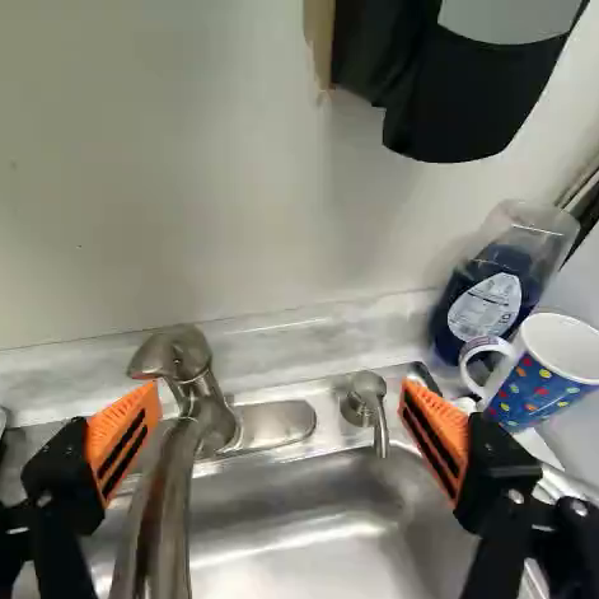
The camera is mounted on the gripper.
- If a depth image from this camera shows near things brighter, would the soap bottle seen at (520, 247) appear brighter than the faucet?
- no
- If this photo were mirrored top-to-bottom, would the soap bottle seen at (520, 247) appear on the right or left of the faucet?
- right
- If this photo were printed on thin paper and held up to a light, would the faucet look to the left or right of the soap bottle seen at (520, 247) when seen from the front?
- left
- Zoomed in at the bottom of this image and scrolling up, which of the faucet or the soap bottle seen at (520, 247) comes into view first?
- the faucet
